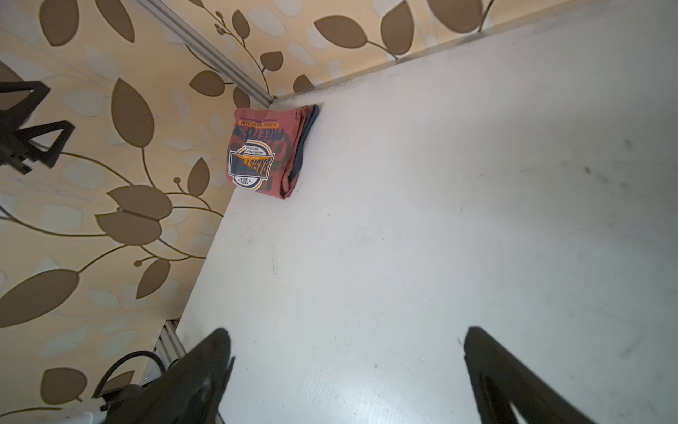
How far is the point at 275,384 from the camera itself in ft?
1.238

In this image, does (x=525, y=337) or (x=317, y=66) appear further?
(x=317, y=66)

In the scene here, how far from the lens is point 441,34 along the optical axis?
41.5 centimetres

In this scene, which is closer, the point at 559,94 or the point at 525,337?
the point at 525,337

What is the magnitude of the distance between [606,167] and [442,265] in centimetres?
18.1

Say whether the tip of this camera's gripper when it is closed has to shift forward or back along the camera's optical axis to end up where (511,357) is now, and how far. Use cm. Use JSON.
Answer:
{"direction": "back", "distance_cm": 1.9}

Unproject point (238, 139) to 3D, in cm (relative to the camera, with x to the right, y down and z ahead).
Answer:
(-28.0, -16.6, 62.0)

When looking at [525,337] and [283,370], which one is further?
[283,370]

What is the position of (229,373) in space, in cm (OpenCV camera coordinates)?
(-22.2, 29.8, 45.1)

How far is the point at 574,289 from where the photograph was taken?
0.216 meters

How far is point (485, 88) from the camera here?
0.338 metres

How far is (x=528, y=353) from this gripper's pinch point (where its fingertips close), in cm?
22.7

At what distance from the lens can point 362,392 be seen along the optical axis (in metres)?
0.295

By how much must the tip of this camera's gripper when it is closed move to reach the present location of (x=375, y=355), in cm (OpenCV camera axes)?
(4.0, 12.6, 20.7)

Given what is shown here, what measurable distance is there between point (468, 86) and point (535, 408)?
1.285 ft

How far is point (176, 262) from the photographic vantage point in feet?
2.368

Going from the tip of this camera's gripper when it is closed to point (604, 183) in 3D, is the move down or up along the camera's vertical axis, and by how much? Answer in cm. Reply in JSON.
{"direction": "up", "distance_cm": 7.2}

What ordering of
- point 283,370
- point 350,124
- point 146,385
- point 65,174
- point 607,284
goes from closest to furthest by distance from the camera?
point 607,284 → point 283,370 → point 350,124 → point 65,174 → point 146,385

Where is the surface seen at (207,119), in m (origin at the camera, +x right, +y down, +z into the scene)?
(-0.434, -0.259, 0.746)

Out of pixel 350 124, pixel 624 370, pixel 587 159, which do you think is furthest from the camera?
pixel 350 124

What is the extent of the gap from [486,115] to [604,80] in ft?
0.368

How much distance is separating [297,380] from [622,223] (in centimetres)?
42.1

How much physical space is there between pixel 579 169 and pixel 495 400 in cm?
27.1

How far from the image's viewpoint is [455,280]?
27.6 cm

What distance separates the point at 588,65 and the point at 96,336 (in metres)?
1.083

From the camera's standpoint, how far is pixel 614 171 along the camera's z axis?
8.96 inches

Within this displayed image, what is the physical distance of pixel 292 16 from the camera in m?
0.473
